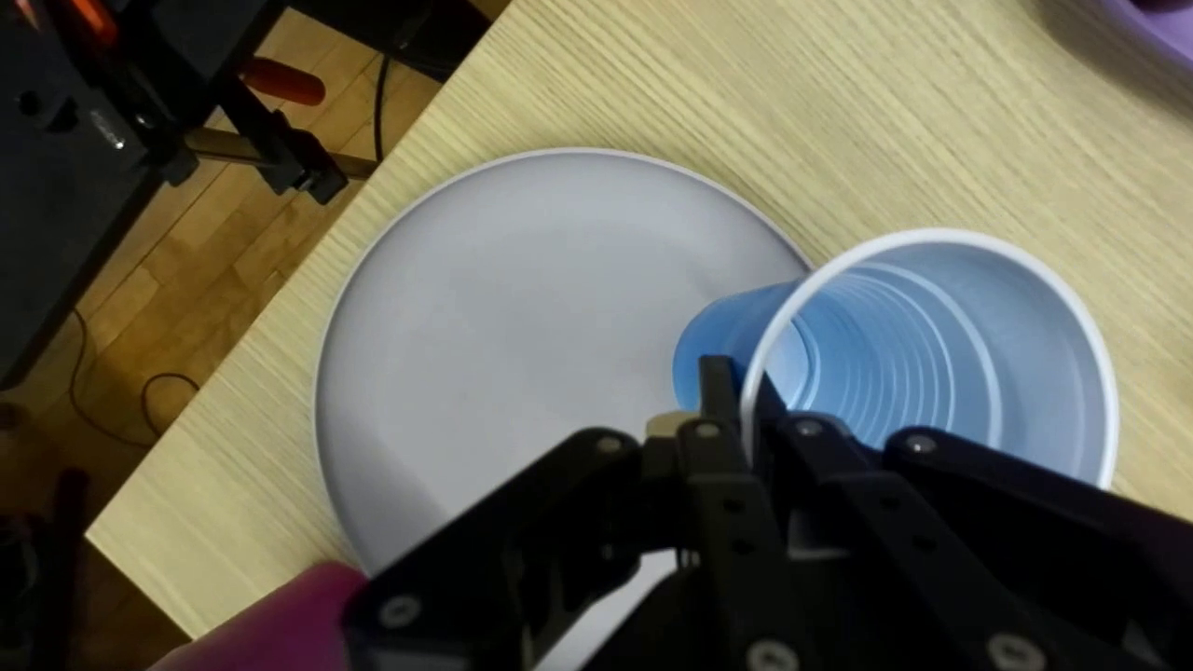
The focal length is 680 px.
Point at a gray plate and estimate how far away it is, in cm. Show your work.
Pixel: (527, 290)
Edge pixels: (315, 427), (746, 203)
Size in the image = √((746 − 315)² + (427 − 203)²) = 486 px
Actual size ≈ 24.1 cm
Depth = focal length × actual size / size in the image = 680 × 24.1 / 486 = 33.7 cm
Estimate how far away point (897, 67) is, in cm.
29.5
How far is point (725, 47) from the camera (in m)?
0.304
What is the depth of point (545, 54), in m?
0.316
